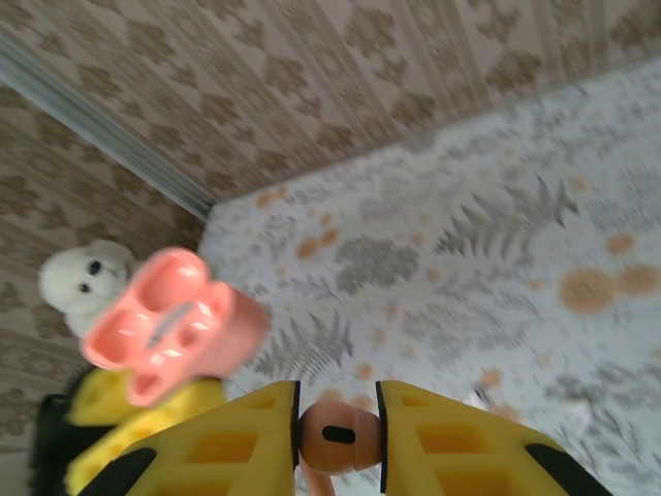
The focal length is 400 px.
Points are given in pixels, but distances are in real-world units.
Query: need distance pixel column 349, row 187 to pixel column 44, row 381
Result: Close to 54.1 cm.
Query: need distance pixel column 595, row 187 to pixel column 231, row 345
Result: Close to 41.7 cm.
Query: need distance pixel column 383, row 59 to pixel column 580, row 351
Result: Close to 42.1 cm.
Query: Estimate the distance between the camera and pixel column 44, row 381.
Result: 59.2 cm.
